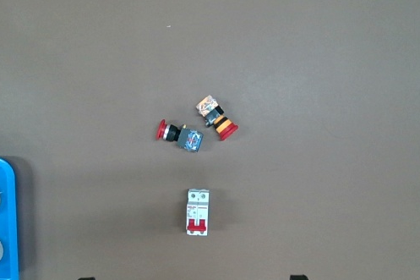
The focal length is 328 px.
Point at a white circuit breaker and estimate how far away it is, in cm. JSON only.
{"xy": [197, 212], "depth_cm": 54.3}
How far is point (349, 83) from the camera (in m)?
0.58
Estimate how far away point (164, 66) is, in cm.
57.9
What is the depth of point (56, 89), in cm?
58.4
